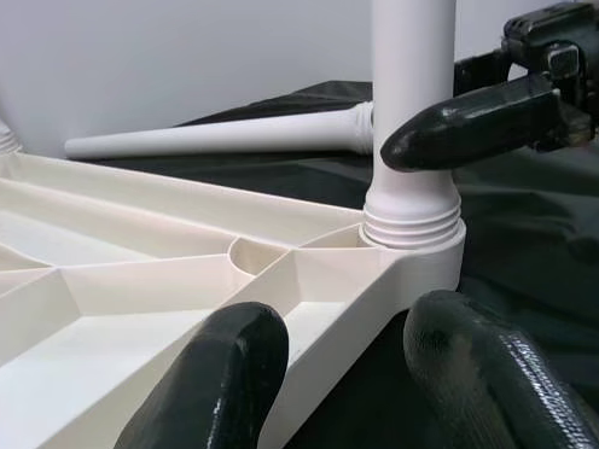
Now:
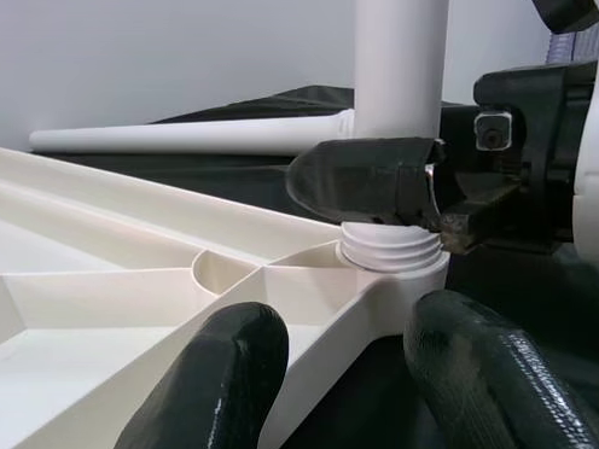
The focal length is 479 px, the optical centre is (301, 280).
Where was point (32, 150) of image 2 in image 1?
[67, 157]
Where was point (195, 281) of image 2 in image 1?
[232, 265]
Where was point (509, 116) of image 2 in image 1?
moved
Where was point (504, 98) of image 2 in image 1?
moved
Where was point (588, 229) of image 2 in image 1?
moved
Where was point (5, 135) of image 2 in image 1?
[43, 144]
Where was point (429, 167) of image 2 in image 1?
moved
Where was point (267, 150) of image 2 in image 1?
[289, 146]
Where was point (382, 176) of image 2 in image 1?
moved
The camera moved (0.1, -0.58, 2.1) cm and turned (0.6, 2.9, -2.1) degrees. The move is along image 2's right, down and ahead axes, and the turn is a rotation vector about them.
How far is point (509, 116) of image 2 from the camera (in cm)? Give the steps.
Same point in image 1: it moved, so can't triangulate
Depth ≈ 13.5 cm
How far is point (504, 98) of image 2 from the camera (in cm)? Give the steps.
Same point in image 1: it moved, so can't triangulate
Depth ≈ 14.2 cm
